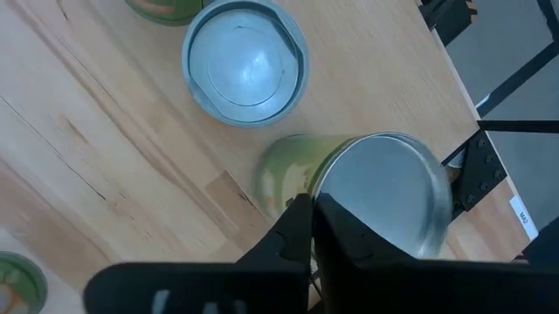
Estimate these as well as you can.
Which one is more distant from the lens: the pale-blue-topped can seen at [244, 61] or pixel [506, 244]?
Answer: Pixel [506, 244].
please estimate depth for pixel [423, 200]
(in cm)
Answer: ~12.8 cm.
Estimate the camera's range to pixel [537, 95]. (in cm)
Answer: ~136.5 cm.
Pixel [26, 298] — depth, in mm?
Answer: ~199 mm.
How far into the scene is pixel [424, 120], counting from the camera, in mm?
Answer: ~228 mm.
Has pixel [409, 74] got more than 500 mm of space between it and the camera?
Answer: No.
